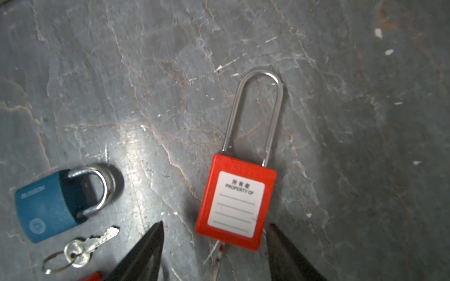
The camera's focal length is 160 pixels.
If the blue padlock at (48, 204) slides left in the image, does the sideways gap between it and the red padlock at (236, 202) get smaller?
no
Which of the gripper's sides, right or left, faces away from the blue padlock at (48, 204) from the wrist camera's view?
right
